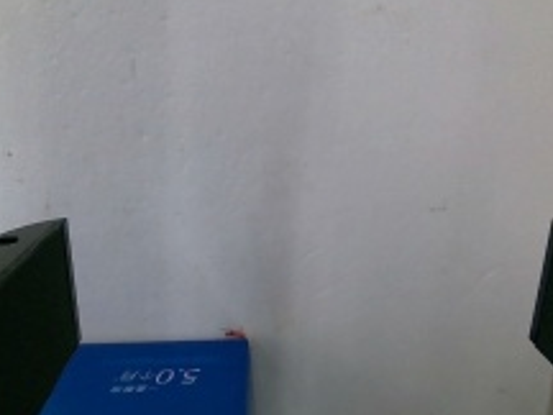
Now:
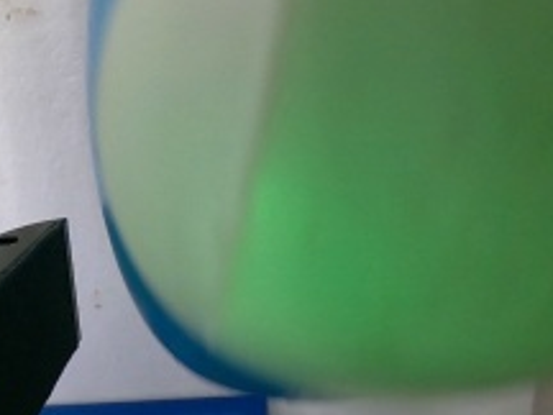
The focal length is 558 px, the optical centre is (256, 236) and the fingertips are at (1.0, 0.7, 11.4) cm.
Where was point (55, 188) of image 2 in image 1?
[0, 70]
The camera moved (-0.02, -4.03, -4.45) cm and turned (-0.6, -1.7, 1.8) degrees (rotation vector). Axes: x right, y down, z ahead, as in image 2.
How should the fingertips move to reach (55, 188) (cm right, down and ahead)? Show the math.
Same point in image 1: (0, 70)
Lens distortion: small
Without the rotation = (0, 70) rotated by (0.6, 1.7, -1.8) degrees = (14, 74)
Shift in y = 74 - 188 = -114 px
Pixels from centre = 74 - 236 = -162 px
Depth = (focal length · move down - pixels from centre · move ahead) / shift = (558 · (-4.03) - (-162) · (-4.45)) / (-114) = (-2248.74 - 720.9) / (-114) = -2969.64 / (-114) = 26.0 cm
Right of the camera = (x - centre x) · depth / focal length = (55 - 256) · 26.0 / 558 = -9.4 cm
Down from the camera = (y - centre y) · depth / focal length = (188 - 236) · 26.0 / 558 = -2.2 cm
Offset = (right, down, depth) - fingertips = (-9.4, -2.2, 26.0) - (1.0, 0.7, 11.4) = (-10.4, -2.9, 14.6) cm
Between the fingers? no
